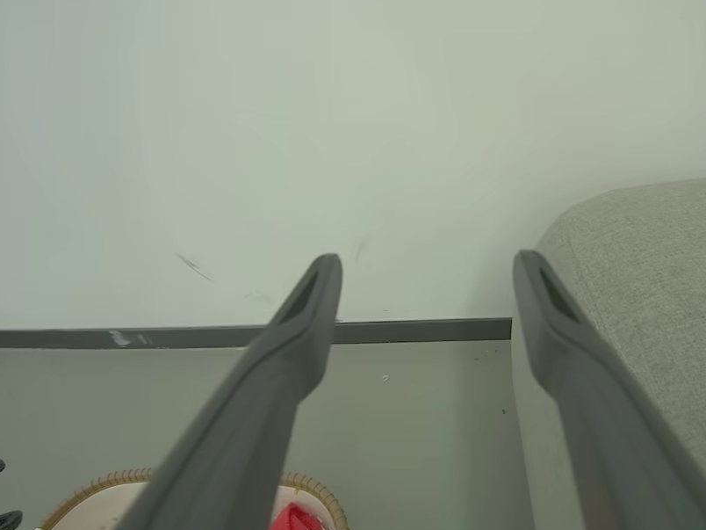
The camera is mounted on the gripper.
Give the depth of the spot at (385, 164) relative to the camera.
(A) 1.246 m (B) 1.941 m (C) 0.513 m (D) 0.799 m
C
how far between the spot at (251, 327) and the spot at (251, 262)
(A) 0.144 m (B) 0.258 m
A
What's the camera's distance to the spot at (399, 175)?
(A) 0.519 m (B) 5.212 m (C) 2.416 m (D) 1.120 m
A
